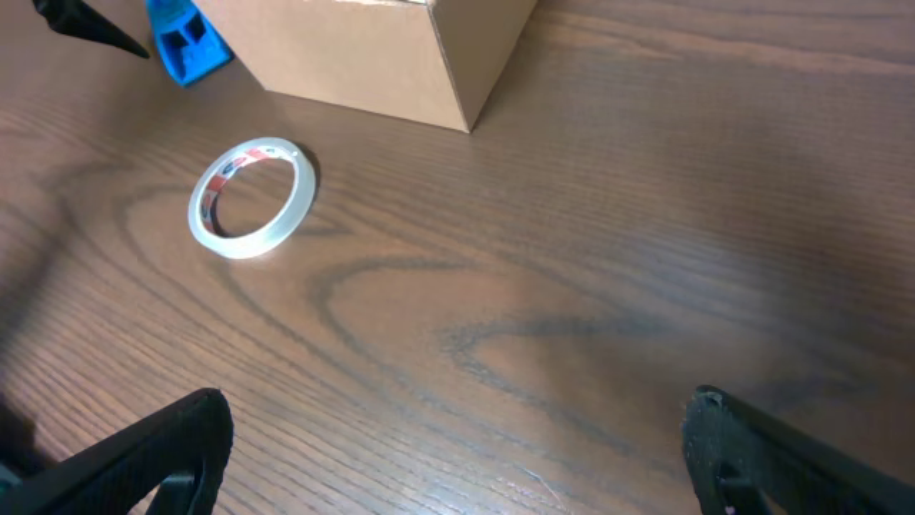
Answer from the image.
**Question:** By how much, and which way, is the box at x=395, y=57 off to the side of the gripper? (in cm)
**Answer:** 3.6 cm left

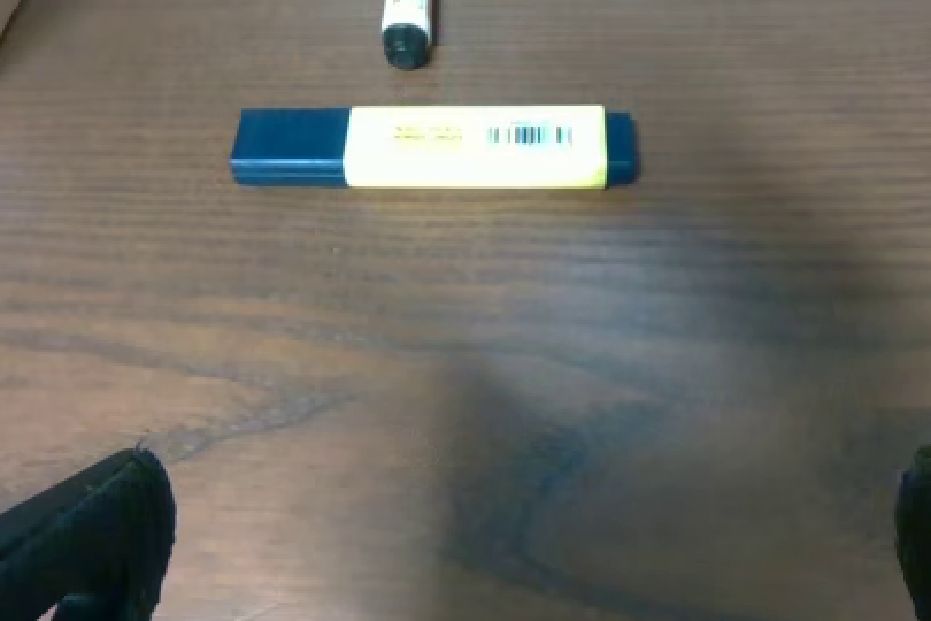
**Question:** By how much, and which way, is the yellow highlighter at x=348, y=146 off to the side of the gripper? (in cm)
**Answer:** 5.3 cm left

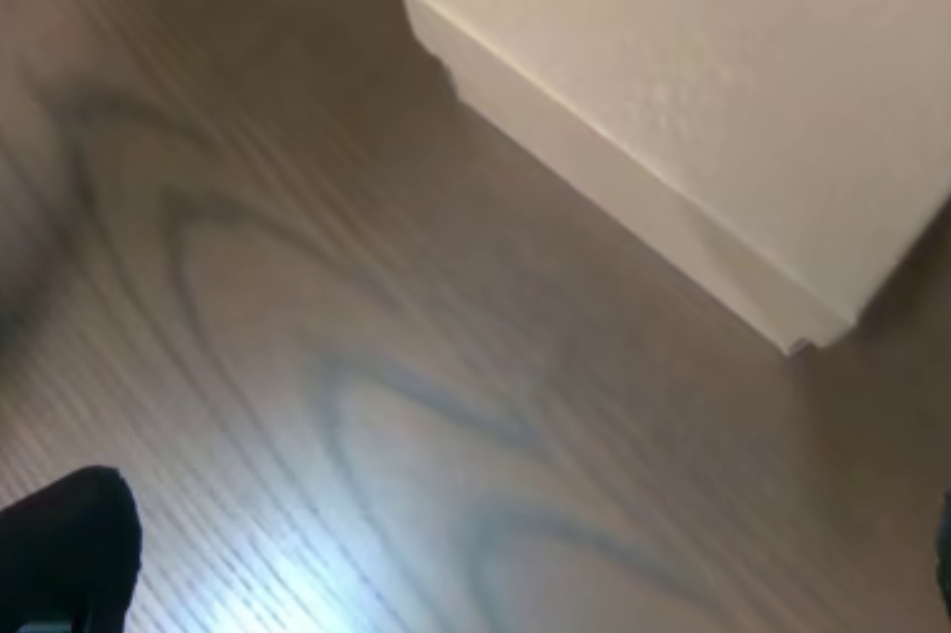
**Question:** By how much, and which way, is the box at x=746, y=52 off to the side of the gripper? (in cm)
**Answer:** 7.2 cm right

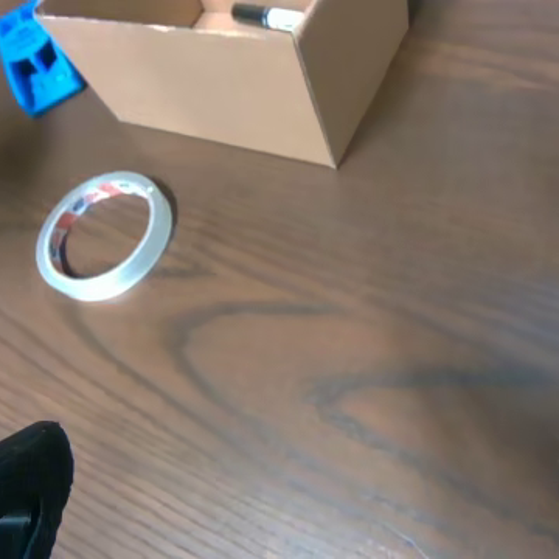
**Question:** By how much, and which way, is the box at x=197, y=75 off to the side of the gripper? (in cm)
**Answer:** 6.9 cm left

